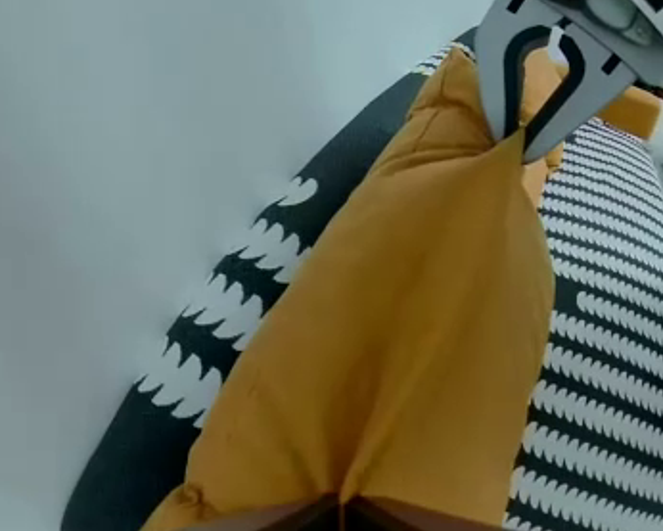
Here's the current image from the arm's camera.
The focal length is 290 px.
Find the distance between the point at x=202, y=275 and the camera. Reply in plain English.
24.5 cm.
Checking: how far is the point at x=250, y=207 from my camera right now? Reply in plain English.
Around 28.3 cm.
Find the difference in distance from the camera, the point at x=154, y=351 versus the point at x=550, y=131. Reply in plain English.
4.4 cm, approximately.
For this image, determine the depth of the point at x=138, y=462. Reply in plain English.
About 16.4 cm.
